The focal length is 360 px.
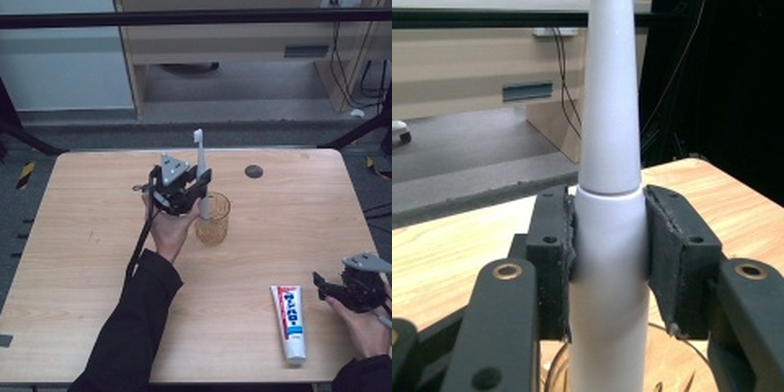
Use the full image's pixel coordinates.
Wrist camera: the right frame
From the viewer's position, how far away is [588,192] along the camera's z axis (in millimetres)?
93

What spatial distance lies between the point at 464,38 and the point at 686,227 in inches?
48.86

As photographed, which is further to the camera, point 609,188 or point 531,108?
point 531,108

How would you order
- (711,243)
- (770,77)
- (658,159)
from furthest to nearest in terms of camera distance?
(658,159), (770,77), (711,243)

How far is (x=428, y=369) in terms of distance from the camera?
0.202ft

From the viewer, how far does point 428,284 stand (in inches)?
11.76

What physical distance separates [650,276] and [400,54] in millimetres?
1214

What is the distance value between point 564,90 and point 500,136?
0.51m

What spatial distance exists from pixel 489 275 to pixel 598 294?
37mm

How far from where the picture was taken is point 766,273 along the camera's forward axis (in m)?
0.07

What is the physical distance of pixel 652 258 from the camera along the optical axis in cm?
9.8

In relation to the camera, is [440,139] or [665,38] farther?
[440,139]

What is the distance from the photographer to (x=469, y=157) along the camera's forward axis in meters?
1.58

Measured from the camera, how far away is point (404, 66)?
1.08 metres

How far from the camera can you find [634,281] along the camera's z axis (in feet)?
0.32

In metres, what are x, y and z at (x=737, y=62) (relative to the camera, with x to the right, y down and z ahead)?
(0.503, -0.450, 1.218)

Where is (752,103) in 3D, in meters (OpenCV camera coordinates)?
(0.546, -0.308, 1.205)
